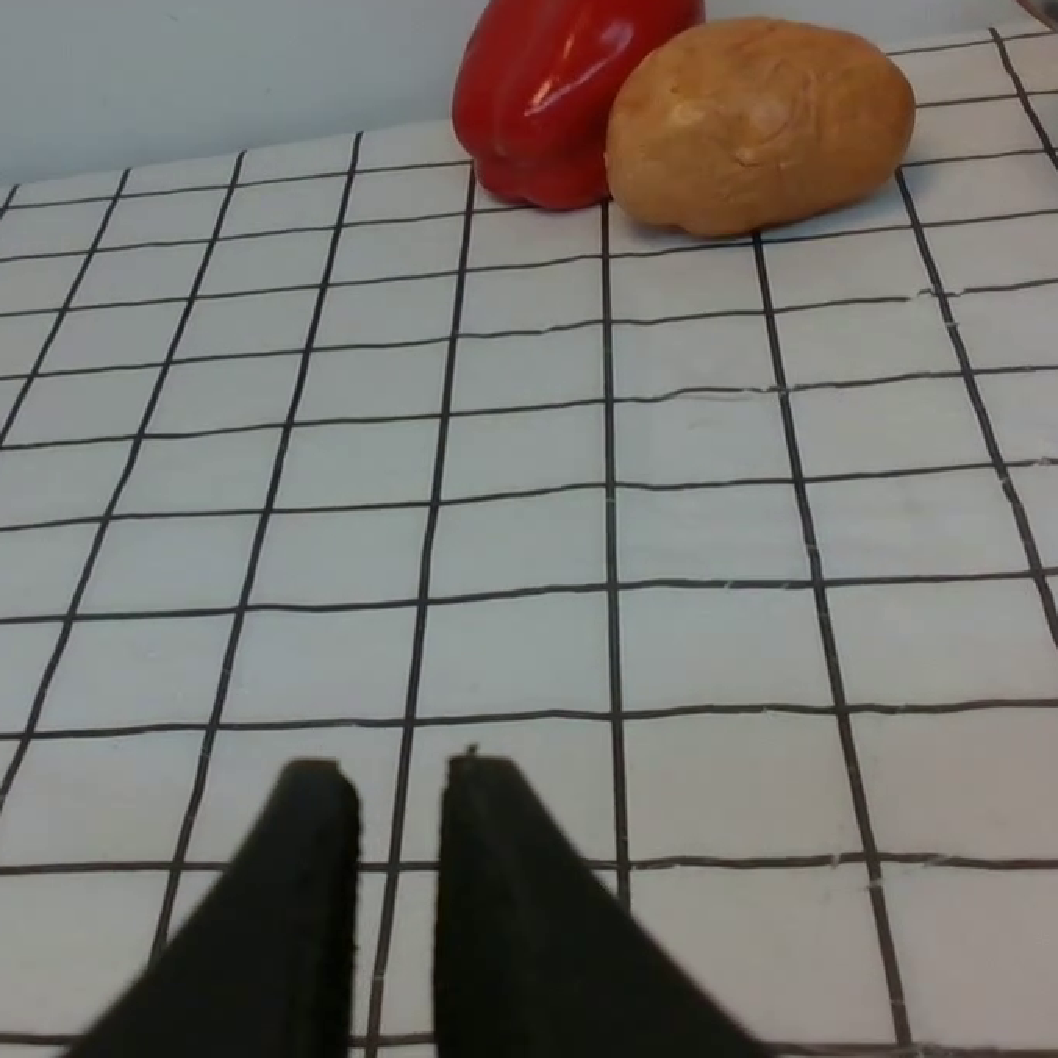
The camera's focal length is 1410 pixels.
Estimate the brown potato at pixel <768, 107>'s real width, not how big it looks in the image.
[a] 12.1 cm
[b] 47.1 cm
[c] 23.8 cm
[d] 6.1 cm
d
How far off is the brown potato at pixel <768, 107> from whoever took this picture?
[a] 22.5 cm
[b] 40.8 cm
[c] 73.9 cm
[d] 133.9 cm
b
